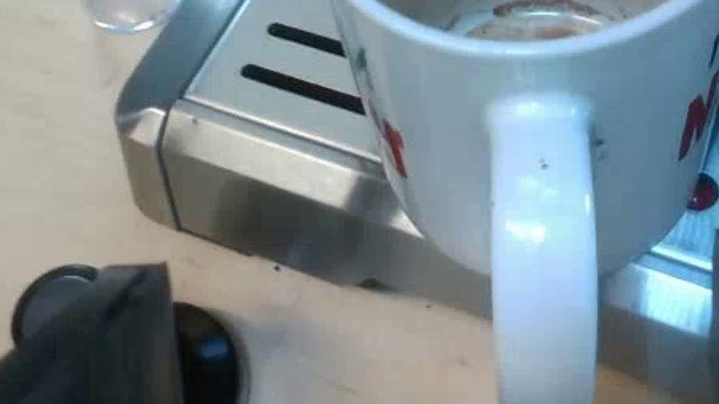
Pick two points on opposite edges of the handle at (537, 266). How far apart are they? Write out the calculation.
Actual span ≈ 1.6 cm
Endpoints: (491, 268), (595, 265)
Span in the image = √((595 − 491)² + (268 − 265)²) = 104 px
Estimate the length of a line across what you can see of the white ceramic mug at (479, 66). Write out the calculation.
Actual span ≈ 7.9 cm
Endpoints: (340, 31), (710, 124)
Span in the image = √((710 − 340)² + (124 − 31)²) = 382 px
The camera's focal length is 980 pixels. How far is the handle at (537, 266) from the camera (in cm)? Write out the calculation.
Depth = focal length × actual span ÷ span in the image = 980 × 1.6 ÷ 104 = 15.1 cm
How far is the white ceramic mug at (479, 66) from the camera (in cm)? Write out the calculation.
Depth = focal length × actual span ÷ span in the image = 980 × 7.9 ÷ 382 = 20.3 cm
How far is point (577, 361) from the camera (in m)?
0.157
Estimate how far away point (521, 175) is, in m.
0.156
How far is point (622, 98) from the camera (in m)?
0.169
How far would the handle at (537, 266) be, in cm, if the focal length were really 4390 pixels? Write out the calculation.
Depth = focal length × actual span ÷ span in the image = 4390 × 1.6 ÷ 104 = 67.5 cm
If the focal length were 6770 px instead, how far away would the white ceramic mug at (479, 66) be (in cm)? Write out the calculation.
Depth = focal length × actual span ÷ span in the image = 6770 × 7.9 ÷ 382 = 140.0 cm
